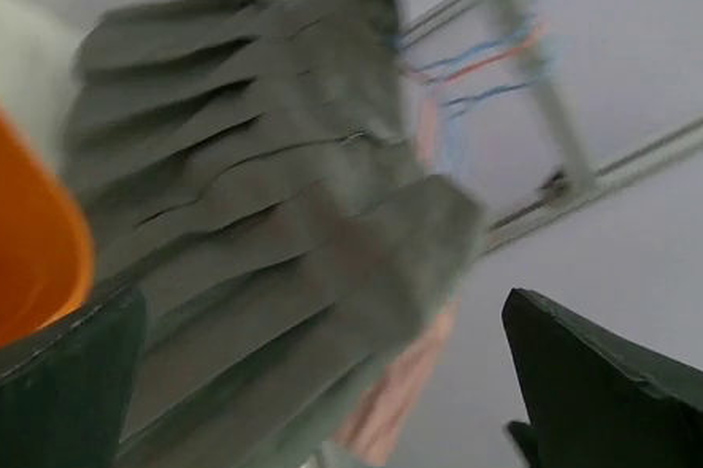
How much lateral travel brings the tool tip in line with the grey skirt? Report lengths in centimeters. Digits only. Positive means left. +6.2
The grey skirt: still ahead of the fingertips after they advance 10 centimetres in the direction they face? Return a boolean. true
